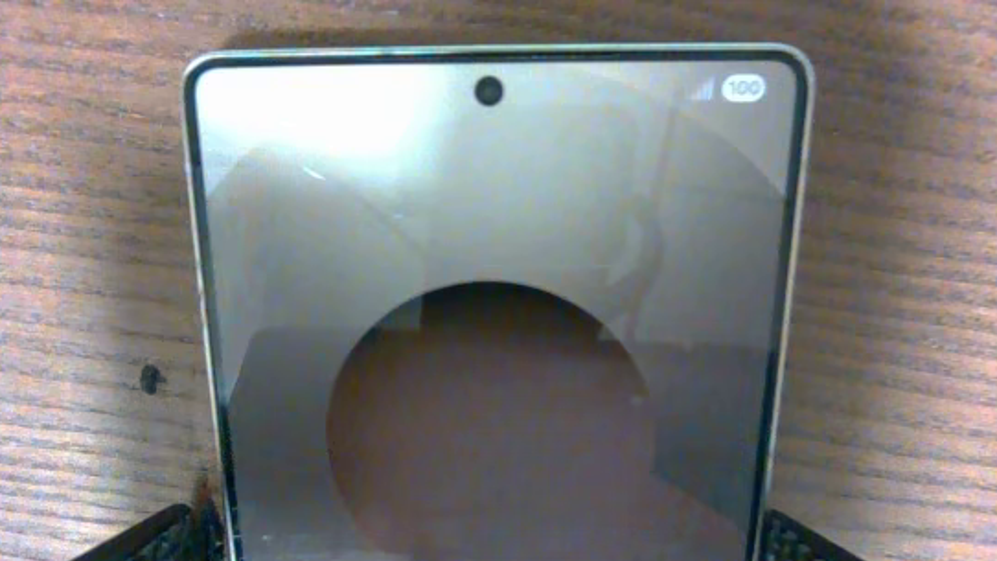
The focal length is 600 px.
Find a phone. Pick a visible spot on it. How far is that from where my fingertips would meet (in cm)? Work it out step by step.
Where the fingertips would meet: pixel (471, 543), depth ~ 9.5 cm
Phone: pixel (495, 221), depth ~ 8.2 cm
Ahead = object depth - fingertip depth = 8.2 - 9.5 = -1.3 cm
Right of the fingertips ~ 0.3 cm
Down from the fingertips ~ -4.9 cm
Straight-line distance = sqrt(ahead**2 + right**2 + down**2) = sqrt((-1.3)**2 + 0.3**2 + (-4.9)**2) = 5.1 cm
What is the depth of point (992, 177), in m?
0.084
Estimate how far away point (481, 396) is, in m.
0.088
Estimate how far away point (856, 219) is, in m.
0.085
